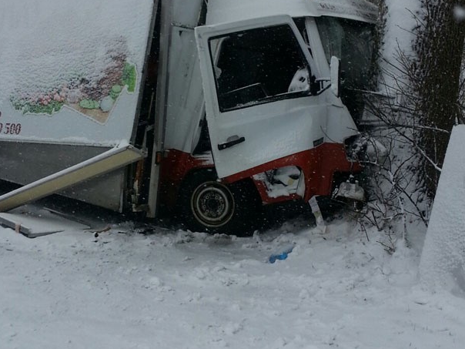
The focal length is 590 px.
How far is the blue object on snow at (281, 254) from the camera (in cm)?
544.9
